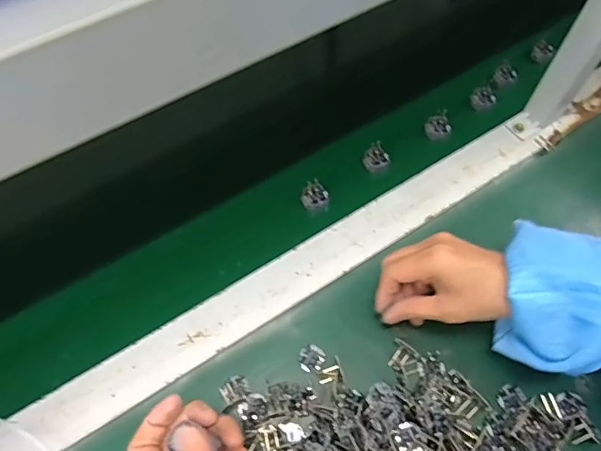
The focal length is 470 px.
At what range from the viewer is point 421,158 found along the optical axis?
0.533 meters

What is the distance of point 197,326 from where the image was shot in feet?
1.434

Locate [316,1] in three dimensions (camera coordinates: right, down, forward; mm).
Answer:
(22, -308, 641)

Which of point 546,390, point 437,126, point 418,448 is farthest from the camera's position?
point 437,126

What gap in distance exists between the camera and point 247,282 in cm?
45.4

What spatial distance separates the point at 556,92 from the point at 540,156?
0.226ft

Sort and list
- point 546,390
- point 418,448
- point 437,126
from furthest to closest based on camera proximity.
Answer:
point 437,126, point 546,390, point 418,448

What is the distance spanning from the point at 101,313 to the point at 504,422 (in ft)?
1.630

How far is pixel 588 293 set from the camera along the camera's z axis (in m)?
0.324

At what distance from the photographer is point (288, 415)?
0.390 meters

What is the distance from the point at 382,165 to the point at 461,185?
0.288 ft

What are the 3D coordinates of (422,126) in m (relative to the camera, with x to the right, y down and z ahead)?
(0.143, -0.116, 0.544)

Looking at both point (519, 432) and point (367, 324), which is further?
point (367, 324)

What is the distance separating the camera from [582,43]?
435 millimetres

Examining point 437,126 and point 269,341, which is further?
point 437,126

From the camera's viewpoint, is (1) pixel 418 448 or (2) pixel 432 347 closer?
(1) pixel 418 448

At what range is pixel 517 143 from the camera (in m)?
0.519

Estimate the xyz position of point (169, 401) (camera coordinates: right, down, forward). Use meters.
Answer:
(-0.092, 0.124, 0.330)

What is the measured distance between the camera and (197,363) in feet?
1.393

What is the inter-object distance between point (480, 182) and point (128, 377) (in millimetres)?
398

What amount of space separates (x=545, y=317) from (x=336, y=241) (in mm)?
204

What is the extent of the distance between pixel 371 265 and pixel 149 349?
221 mm

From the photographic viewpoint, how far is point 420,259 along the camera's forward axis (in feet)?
1.232
